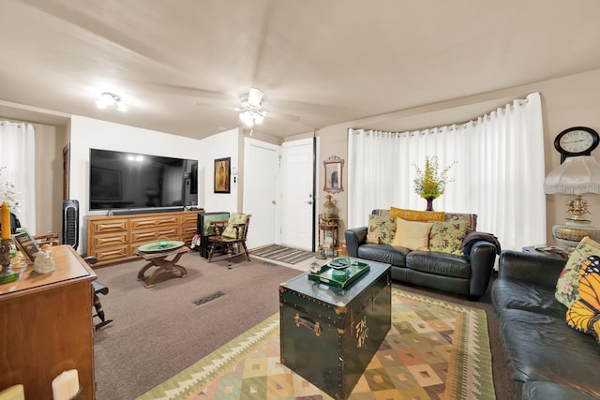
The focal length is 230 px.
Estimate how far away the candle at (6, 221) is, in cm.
106.8
